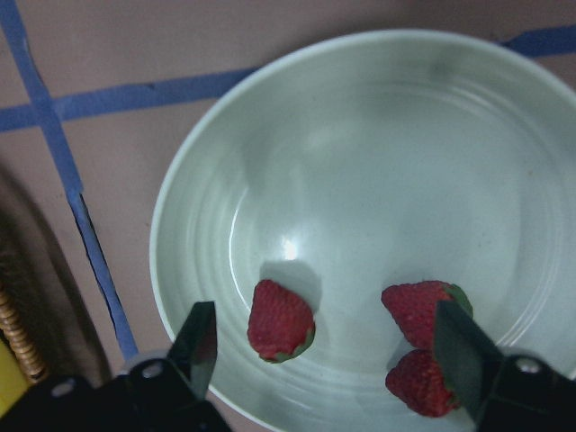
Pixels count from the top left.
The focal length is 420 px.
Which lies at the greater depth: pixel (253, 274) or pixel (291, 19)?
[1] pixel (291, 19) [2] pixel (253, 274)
2
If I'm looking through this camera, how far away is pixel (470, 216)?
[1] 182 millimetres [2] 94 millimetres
1
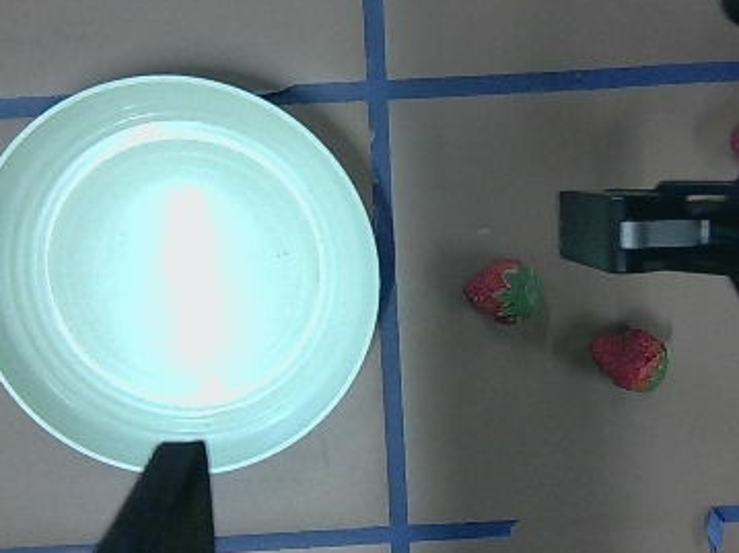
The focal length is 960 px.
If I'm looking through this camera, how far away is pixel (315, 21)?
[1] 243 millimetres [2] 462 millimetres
2
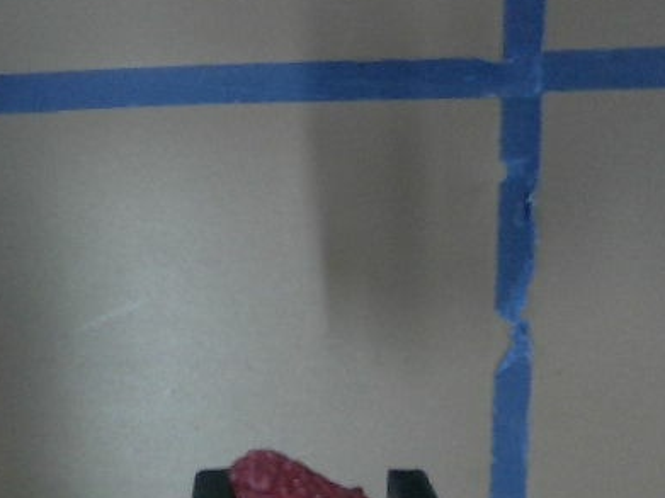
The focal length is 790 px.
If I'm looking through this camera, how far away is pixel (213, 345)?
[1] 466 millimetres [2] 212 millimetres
2
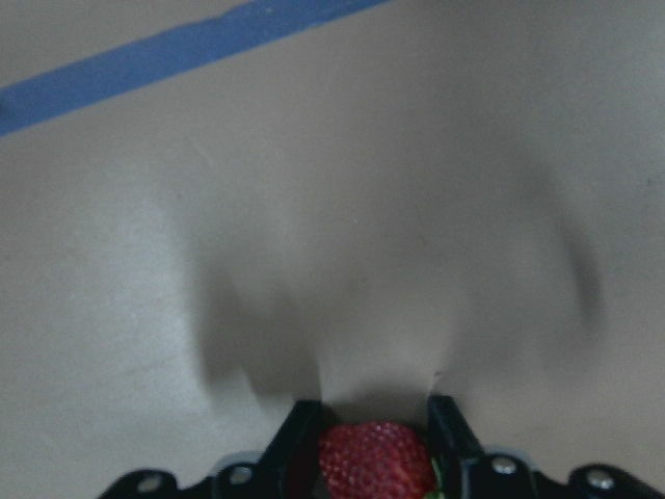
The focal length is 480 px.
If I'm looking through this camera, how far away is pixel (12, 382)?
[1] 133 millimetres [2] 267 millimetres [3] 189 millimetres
1
